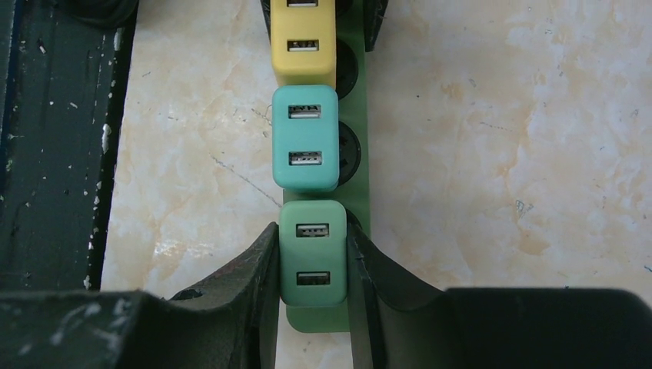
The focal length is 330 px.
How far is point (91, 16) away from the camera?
20.7 centimetres

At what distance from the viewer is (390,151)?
21.4cm

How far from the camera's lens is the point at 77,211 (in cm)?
21.3

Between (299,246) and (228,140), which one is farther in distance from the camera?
(228,140)

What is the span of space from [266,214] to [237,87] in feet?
0.274

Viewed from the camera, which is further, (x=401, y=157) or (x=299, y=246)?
(x=401, y=157)

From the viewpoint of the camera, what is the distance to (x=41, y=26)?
0.208 meters

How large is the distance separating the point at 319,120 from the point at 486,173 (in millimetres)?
140

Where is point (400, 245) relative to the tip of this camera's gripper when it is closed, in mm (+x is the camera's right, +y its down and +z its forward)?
(52, 18, 67)

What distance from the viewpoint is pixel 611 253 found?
0.217m

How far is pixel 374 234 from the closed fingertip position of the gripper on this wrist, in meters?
0.076

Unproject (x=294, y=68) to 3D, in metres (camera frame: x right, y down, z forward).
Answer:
(-0.012, -0.045, 0.127)

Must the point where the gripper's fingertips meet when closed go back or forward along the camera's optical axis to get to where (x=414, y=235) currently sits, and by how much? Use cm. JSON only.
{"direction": "forward", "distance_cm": 6.7}

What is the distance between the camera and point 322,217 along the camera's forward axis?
12.5 centimetres

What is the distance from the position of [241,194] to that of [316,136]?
0.347ft

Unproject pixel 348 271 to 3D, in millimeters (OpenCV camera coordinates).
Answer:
(9, 32, 127)

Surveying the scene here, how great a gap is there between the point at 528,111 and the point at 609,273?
120mm

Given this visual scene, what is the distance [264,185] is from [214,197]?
33mm

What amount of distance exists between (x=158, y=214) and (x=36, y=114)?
0.326 ft

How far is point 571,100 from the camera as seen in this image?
0.701 ft

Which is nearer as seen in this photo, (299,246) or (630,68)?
(299,246)

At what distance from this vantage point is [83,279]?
0.214 meters

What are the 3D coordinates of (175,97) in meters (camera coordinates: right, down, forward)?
(-0.097, -0.058, 0.213)

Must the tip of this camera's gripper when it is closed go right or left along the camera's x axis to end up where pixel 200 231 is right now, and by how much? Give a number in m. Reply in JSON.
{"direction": "left", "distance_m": 0.078}

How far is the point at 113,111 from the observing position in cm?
21.2
